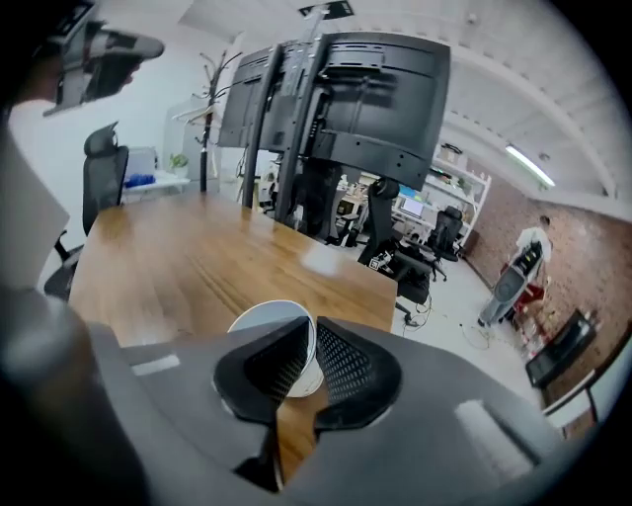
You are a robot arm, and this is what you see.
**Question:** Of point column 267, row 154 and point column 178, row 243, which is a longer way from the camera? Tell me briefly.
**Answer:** Point column 267, row 154 is the more distant one.

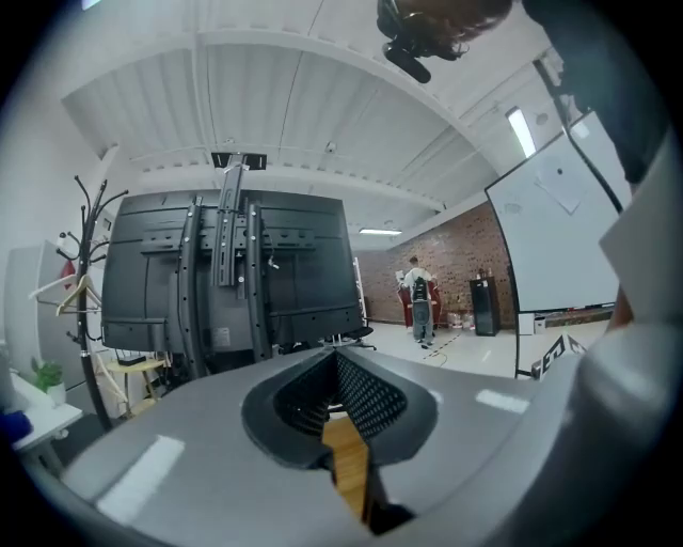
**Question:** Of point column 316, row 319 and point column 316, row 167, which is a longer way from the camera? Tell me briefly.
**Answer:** Point column 316, row 167 is the more distant one.

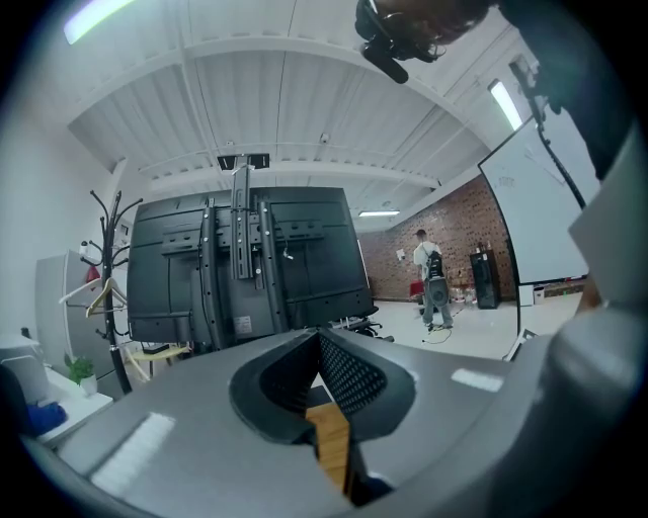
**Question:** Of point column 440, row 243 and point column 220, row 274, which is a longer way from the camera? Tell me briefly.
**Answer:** Point column 440, row 243 is the more distant one.

